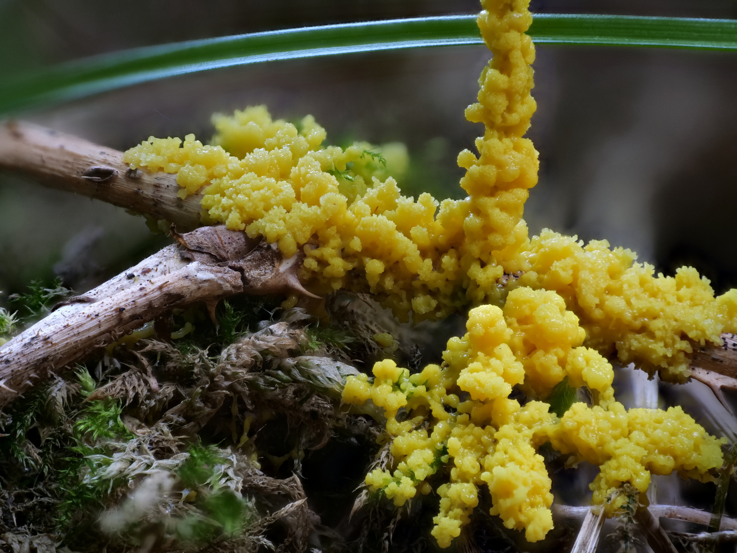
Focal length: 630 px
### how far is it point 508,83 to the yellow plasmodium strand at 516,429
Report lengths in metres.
0.032 metres

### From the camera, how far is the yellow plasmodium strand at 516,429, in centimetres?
5.8 centimetres

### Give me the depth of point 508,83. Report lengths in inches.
2.3 inches

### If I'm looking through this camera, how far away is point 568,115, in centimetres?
8.7 centimetres

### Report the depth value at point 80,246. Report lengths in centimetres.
8.0 centimetres

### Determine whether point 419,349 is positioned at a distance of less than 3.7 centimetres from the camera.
no

